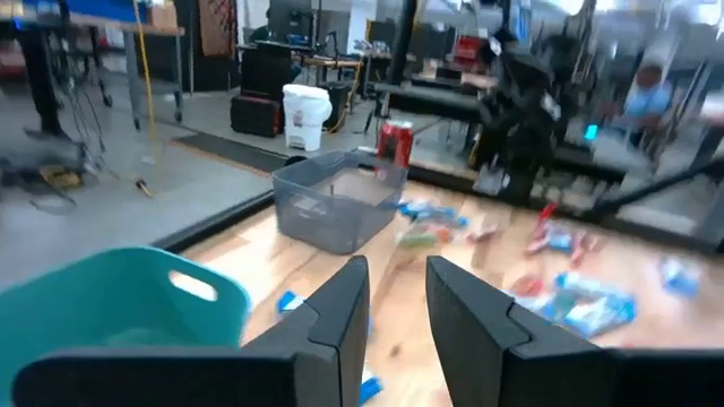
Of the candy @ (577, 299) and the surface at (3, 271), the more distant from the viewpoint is the surface at (3, 271).
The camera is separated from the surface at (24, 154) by 268 cm.
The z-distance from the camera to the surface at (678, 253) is 62 cm.
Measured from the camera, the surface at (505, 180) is 76 cm away.
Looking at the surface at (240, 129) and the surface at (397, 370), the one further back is the surface at (240, 129).
